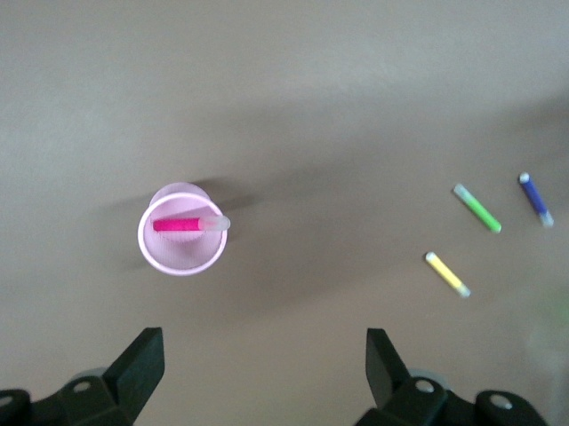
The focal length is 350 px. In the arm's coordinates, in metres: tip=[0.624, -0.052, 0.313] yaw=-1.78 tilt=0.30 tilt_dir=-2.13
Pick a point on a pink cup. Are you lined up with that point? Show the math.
Pink cup: pixel (184, 249)
Where the gripper would land: (219, 236)
Offset right in the image ~ -0.039 m
Offset up in the image ~ -0.027 m
Image right, in the arm's axes = (cos(yaw), sin(yaw)) = (cos(-1.78), sin(-1.78)) = (-0.208, -0.978)
Image up, in the arm's axes = (-sin(yaw), cos(yaw)) = (0.978, -0.208)
Move = offset right * image right + offset up * image up = -0.039 * (-0.208, -0.978) + (-0.027) * (0.978, -0.208) = (-0.018, 0.044) m
Goal = tip + move = (0.624, -0.052) + (-0.018, 0.044) = (0.606, -0.008) m
Length of the move = sqrt((-0.018)**2 + 0.044**2) = 0.048 m
Lined up (within 0.02 m)? 0.048 >= 0.02, so no
